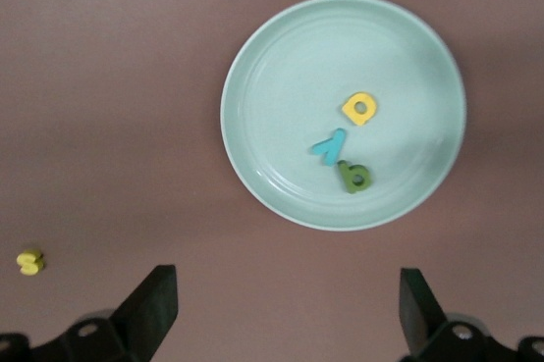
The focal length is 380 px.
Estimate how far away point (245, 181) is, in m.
0.33
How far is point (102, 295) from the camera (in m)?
0.41
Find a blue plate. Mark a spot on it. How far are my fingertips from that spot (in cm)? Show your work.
Where the fingertips would meet: pixel (291, 276), depth ≈ 16.4 cm
Blue plate: pixel (330, 48), depth ≈ 30.9 cm
Ahead = object depth − fingertip depth = 30.9 − 16.4 = 14.5 cm
Right of the fingertips ≈ 2.2 cm
Down from the fingertips ≈ -13.2 cm
Total distance = √(ahead² + right² + down²) = √(14.5² + 2.2² + (-13.2)²) = 19.7 cm
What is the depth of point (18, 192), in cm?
36.9
